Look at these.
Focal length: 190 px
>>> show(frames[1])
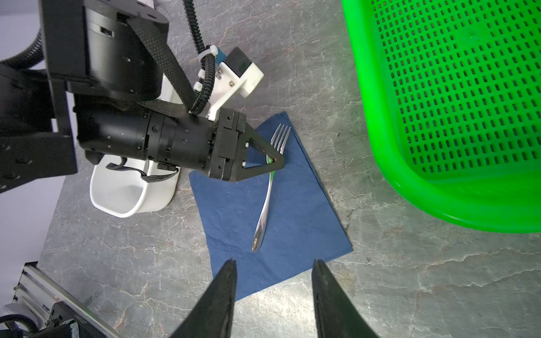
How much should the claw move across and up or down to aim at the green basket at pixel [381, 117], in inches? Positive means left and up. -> -3.4, 2.0
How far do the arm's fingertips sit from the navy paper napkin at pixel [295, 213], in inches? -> 6.5
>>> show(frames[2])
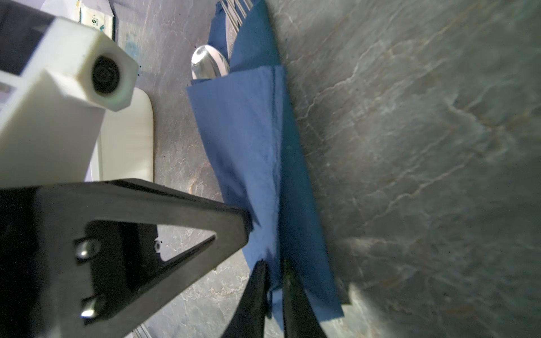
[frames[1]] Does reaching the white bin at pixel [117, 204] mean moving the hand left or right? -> left
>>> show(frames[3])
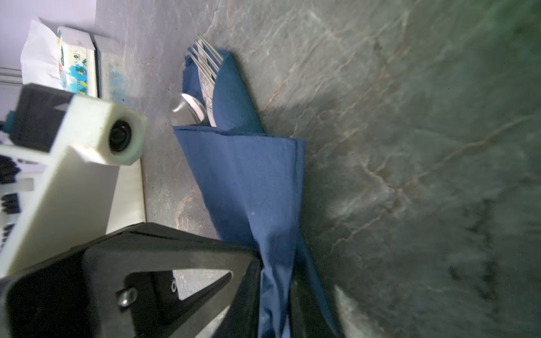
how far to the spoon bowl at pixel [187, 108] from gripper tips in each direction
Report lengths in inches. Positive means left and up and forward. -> 2.3, 2.3, 3.0
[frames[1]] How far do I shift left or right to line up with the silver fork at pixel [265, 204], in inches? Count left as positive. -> 0.3
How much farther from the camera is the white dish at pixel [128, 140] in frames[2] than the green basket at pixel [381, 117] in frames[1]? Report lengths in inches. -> 4.4
